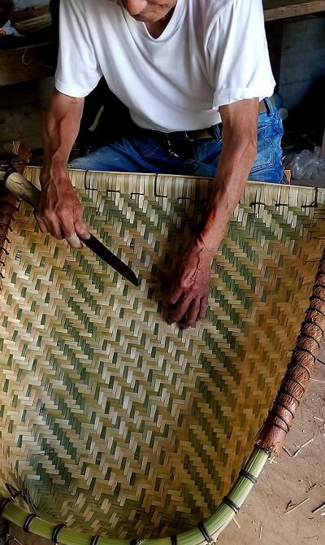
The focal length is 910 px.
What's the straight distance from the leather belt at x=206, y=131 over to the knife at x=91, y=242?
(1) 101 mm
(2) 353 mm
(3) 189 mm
2
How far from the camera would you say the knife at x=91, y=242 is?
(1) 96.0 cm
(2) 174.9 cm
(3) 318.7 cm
2
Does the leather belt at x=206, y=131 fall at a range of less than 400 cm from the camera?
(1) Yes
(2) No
1
